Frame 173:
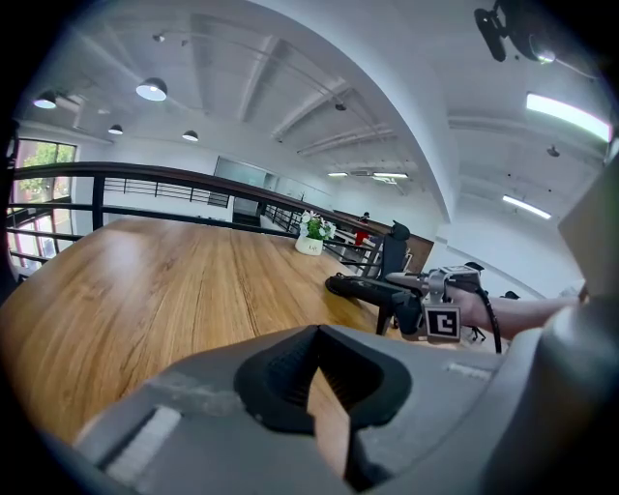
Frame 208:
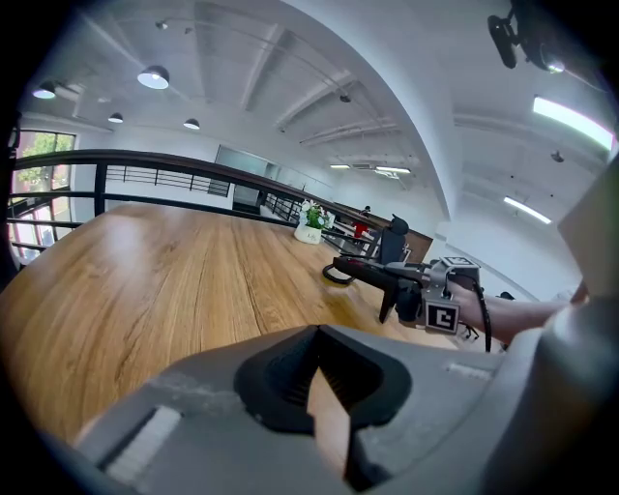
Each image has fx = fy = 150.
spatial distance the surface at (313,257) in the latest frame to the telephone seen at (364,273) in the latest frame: 0.25 meters.
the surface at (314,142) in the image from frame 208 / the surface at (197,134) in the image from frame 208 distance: 4.10 meters.
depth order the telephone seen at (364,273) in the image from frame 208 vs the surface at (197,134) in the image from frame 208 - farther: The surface at (197,134) in the image from frame 208.
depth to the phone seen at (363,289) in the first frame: 0.34 meters.
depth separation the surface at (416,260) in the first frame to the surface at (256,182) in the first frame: 1.31 meters.
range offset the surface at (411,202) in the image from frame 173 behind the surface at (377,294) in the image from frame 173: 3.67 meters.
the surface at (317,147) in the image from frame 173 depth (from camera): 4.57 meters.
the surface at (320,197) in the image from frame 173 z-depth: 6.17 meters.
